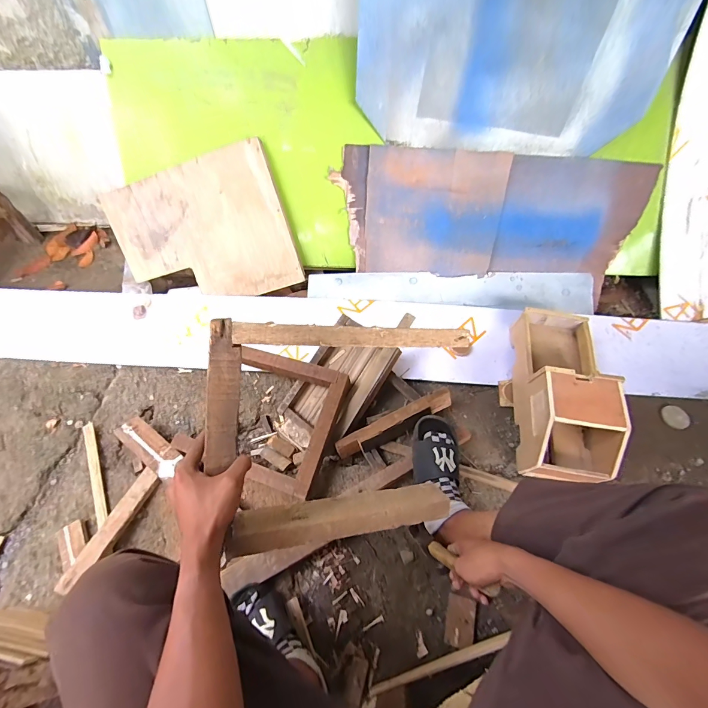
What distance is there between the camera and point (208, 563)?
371mm

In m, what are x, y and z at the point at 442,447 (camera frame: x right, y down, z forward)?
(0.198, 0.208, 0.783)

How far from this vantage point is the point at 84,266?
1244 mm

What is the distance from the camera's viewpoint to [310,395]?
3.121 ft

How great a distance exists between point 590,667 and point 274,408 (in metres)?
0.785

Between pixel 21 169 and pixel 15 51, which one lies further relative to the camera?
pixel 21 169

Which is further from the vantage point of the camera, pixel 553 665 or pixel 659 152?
pixel 659 152

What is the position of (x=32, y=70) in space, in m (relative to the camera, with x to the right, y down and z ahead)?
(-0.975, -0.859, 1.064)

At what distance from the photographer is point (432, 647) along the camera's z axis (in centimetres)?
68.2

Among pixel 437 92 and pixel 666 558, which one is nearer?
pixel 666 558

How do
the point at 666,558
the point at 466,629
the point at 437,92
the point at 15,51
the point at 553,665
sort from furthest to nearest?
1. the point at 15,51
2. the point at 437,92
3. the point at 466,629
4. the point at 666,558
5. the point at 553,665

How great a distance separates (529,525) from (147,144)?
52.62 inches

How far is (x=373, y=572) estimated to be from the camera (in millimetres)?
766

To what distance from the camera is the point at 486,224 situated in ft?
3.263

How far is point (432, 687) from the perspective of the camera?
0.629 m

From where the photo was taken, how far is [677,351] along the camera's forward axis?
3.156 feet

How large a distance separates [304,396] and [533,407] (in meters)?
0.565

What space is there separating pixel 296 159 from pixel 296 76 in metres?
0.191

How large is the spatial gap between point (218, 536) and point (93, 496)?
680 millimetres

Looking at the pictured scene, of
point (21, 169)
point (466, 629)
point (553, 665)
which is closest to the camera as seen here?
point (553, 665)

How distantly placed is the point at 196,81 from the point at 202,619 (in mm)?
1189

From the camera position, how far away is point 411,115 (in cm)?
91.1

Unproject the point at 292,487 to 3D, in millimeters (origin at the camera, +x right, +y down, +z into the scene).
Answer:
(-135, 295, 774)
